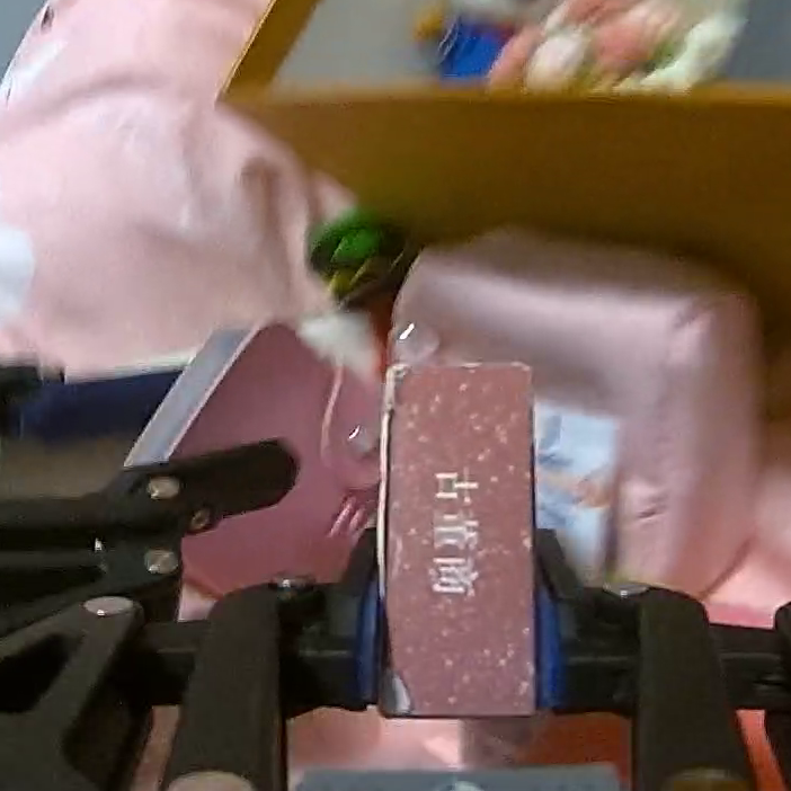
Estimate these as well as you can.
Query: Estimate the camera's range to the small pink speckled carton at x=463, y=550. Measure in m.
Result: Roughly 0.109m.
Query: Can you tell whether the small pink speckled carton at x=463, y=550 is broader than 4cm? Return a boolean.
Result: False
